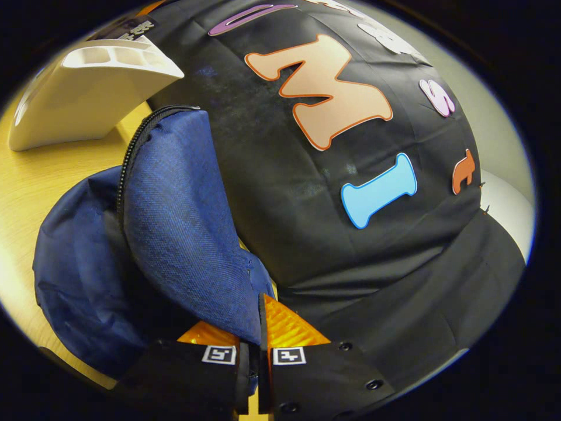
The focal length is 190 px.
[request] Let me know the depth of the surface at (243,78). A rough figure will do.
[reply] Approximately 40 centimeters.
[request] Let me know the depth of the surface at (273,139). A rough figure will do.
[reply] Approximately 48 centimeters.
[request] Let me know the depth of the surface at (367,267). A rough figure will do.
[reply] Approximately 69 centimeters.
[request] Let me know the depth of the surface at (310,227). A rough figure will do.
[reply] Approximately 59 centimeters.
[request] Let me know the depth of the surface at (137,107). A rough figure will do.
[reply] Approximately 35 centimeters.
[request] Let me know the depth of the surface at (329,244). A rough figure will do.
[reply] Approximately 62 centimeters.
